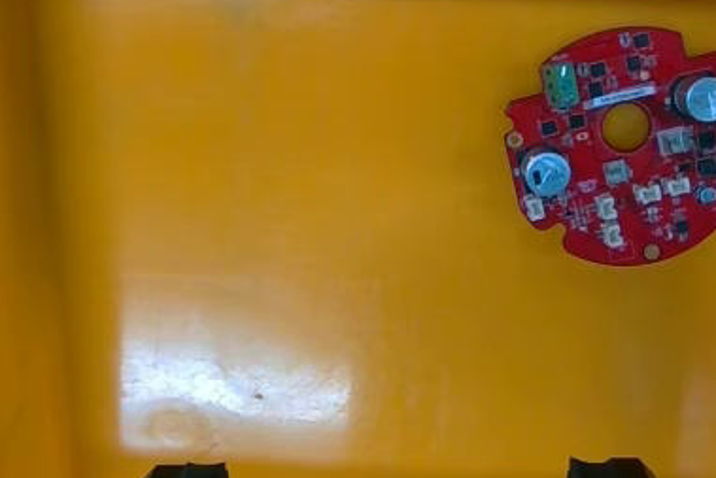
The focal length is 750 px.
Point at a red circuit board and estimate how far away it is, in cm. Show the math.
Location: (671, 193)
Edges: (607, 32), (653, 262)
Size in the image = √((653 − 607)² + (262 − 32)²) = 235 px
Physical size ≈ 9.0 cm
Depth = focal length × physical size ÷ size in the image = 750 × 9.0 ÷ 235 = 28.7 cm
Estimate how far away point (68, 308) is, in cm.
31.3
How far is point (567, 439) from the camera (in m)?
0.330
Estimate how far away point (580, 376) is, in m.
0.321
